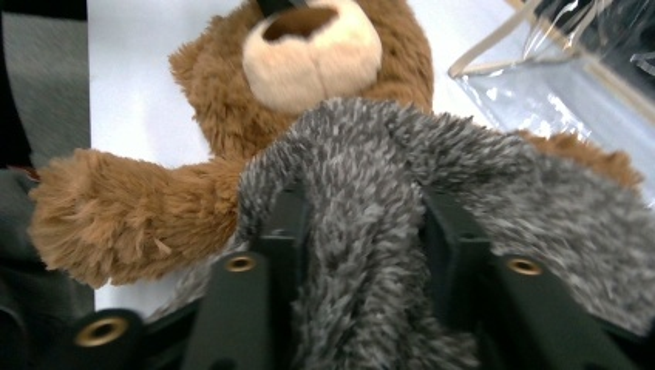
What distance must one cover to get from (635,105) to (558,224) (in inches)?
16.25

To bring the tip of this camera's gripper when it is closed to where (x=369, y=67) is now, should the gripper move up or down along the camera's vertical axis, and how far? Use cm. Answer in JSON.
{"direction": "up", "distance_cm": 6.0}

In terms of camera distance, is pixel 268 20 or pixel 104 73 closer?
pixel 268 20

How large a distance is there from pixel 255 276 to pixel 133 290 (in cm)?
14.2

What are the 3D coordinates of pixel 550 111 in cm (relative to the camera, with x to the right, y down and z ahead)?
(22.2, -7.3, 33.1)

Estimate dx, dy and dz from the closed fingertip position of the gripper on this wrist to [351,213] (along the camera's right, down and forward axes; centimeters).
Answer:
(-0.3, 0.0, -3.2)

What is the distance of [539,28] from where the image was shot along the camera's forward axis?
17.50 inches

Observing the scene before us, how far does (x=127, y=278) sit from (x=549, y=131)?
1.148ft

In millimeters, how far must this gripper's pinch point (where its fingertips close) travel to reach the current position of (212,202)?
70

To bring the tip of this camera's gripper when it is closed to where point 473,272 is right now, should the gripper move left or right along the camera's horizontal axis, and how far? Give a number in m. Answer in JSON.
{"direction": "right", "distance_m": 0.020}

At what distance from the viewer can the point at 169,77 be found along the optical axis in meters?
0.26

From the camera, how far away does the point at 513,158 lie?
0.317 ft

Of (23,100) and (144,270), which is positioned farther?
(23,100)

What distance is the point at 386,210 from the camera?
8.1 centimetres

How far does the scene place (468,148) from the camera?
96 millimetres

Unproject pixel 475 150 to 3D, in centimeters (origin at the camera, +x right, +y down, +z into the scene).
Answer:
(4.2, -1.0, 9.6)

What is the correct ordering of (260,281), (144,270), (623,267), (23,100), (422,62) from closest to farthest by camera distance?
(260,281)
(623,267)
(144,270)
(422,62)
(23,100)

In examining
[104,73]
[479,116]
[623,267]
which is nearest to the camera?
[623,267]

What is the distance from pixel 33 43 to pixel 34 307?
4.716 ft

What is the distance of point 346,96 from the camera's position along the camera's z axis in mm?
155

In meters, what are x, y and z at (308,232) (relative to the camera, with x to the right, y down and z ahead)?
(-0.004, 0.011, 0.079)

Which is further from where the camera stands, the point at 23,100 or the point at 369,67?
the point at 23,100

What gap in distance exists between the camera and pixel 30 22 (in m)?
1.28

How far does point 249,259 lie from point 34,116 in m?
1.34

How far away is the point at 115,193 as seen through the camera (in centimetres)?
12.7

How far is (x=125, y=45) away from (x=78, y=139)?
95.3 centimetres

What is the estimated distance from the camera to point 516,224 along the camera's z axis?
88 millimetres
